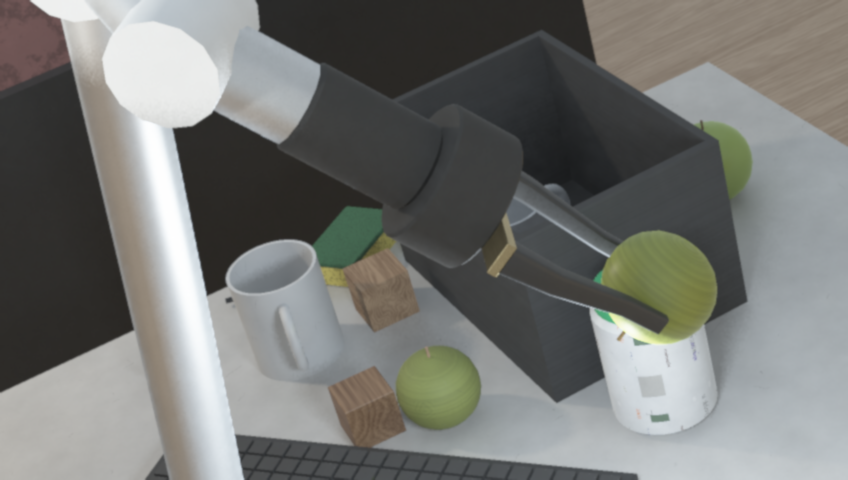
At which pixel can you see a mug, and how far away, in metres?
[288, 315], 1.609 metres

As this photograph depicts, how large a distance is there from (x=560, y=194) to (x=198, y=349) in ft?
2.03

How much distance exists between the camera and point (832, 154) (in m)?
1.76

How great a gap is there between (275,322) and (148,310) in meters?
0.51

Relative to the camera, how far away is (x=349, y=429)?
1554 millimetres

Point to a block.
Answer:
(367,408)

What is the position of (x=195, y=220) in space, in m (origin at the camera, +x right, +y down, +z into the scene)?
(-0.270, -0.023, 2.146)

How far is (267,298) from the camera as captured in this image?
5.318ft

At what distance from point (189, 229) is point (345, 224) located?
2.331ft

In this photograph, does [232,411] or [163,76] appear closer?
[163,76]

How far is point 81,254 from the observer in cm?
210.1

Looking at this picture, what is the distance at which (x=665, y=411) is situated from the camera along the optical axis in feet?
4.80

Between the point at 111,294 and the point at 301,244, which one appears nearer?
the point at 301,244

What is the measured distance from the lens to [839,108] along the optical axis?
10.035 ft

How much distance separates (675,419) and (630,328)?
444 millimetres

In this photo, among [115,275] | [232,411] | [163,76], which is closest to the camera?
[163,76]

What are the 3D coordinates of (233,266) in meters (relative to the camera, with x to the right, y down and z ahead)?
(-0.176, 0.024, 1.670)

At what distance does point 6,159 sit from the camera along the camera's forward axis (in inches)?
79.24

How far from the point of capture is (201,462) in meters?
1.20
